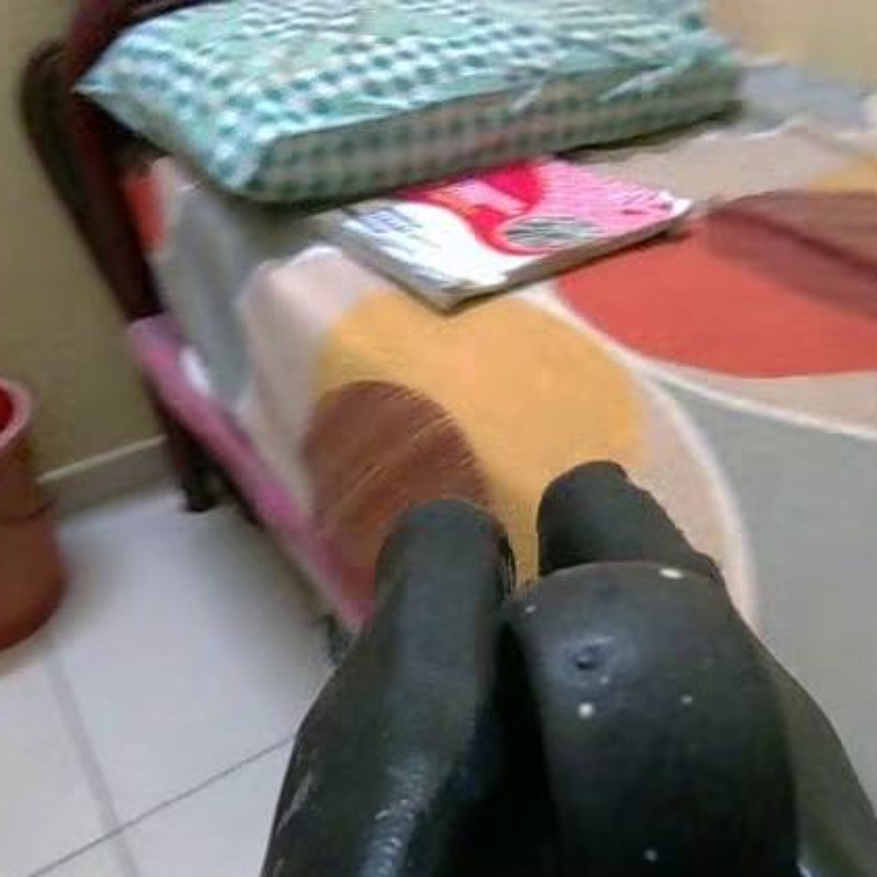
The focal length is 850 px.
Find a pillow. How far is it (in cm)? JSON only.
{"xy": [296, 98], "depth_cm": 68.8}
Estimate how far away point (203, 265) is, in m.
0.811
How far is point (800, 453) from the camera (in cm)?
49.0
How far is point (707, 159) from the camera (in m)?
0.859
